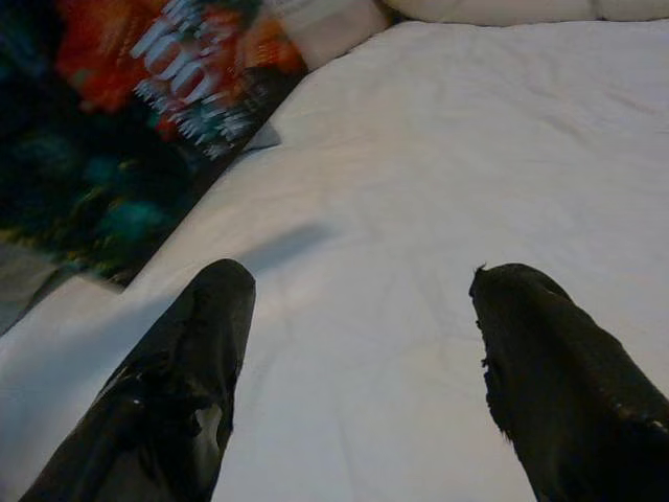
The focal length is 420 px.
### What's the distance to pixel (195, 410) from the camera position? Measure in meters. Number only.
0.063

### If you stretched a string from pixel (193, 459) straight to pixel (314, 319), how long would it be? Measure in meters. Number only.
0.255

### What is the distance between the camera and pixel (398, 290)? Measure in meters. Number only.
0.332

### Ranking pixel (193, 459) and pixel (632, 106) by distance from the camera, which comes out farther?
pixel (632, 106)

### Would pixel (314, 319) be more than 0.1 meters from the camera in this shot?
Yes

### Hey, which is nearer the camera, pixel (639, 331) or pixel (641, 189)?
pixel (639, 331)

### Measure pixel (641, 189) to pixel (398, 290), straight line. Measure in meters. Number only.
0.260

